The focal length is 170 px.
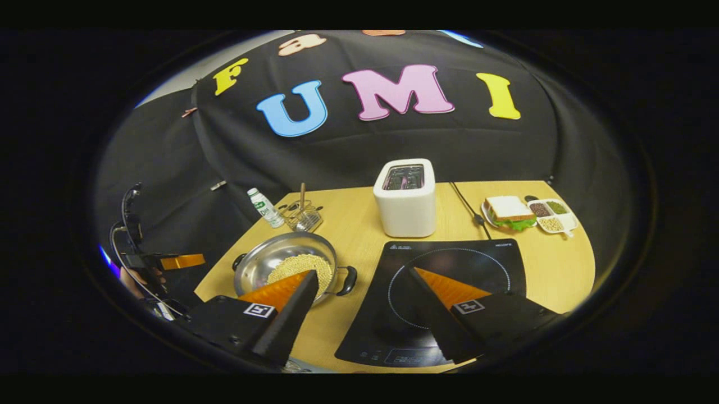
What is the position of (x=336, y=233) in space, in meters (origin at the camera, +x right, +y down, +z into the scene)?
(-0.077, 0.064, 0.544)

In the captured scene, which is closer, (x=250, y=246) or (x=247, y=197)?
(x=250, y=246)

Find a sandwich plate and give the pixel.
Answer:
(509, 213)

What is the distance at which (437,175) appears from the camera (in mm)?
659

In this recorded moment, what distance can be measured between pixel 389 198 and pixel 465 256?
0.197m

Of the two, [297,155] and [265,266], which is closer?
[265,266]

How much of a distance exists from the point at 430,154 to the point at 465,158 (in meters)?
0.157

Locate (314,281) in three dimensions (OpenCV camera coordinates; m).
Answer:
(-0.040, 0.066, 0.136)

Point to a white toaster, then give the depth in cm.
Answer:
(406, 198), 31.7 cm

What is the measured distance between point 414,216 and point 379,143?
1.441ft

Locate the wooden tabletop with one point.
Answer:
(330,329)

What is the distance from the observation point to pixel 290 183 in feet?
3.019

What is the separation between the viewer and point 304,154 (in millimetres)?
753

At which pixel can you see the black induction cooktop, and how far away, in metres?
[450, 264], 0.255 metres

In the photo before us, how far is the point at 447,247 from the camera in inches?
11.29

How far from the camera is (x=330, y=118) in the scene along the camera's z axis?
1.915 feet

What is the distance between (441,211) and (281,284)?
45.5 centimetres

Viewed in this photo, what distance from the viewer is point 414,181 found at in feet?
1.154

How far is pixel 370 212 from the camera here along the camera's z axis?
1.923 feet

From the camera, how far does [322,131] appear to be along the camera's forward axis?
2.102ft

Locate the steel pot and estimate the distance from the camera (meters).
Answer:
[264,261], 0.407 meters

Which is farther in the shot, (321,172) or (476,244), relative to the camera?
(321,172)
